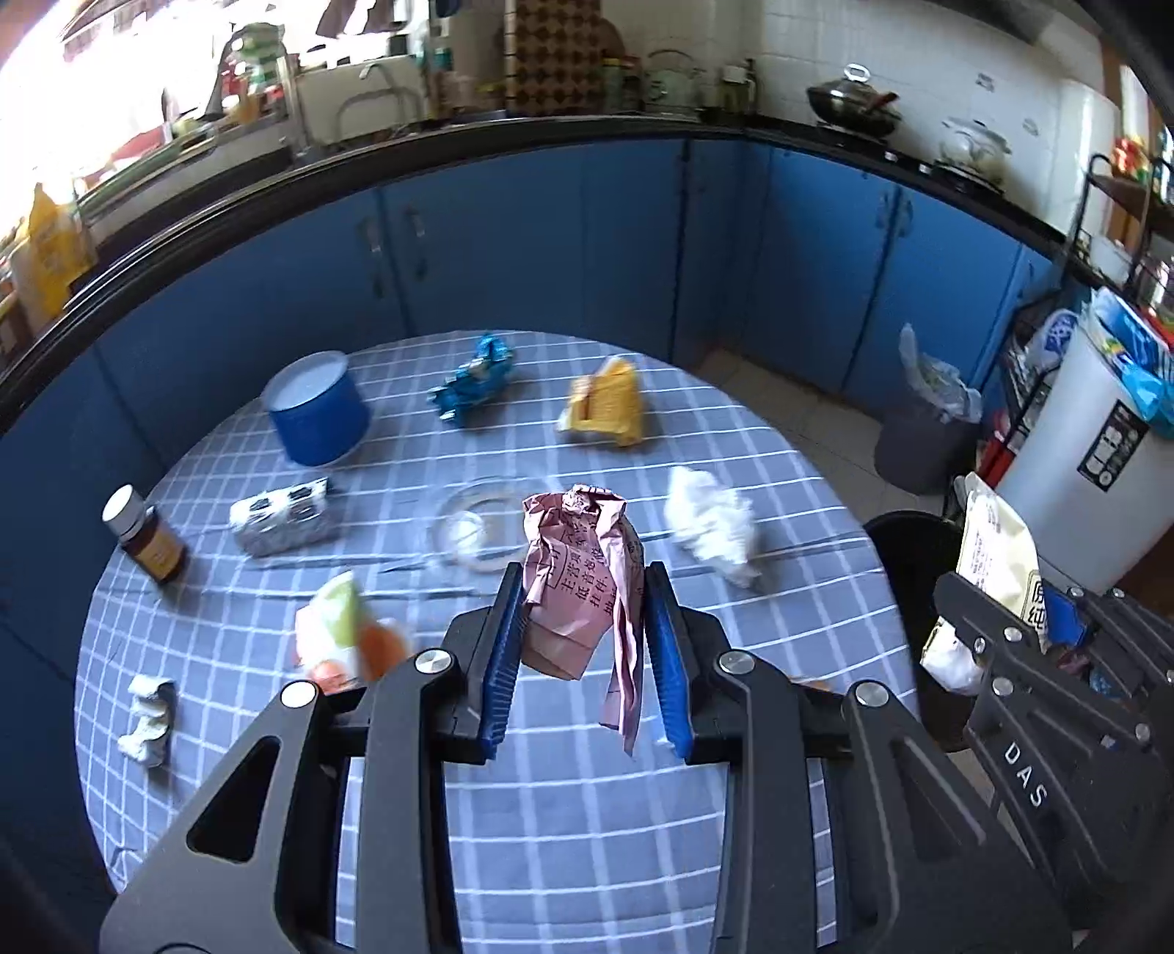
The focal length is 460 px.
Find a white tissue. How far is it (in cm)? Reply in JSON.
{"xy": [711, 518], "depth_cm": 22.5}
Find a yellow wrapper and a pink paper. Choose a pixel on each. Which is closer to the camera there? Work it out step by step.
Yellow wrapper: pixel (605, 402), depth ≈ 29.2 cm
Pink paper: pixel (585, 561), depth ≈ 11.0 cm
Depths: 11.0 < 29.2
Closer to the camera: pink paper
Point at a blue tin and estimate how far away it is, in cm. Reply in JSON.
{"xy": [320, 415], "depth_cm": 27.5}
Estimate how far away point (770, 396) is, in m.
1.342
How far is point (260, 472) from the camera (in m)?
0.291
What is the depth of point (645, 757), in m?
0.170
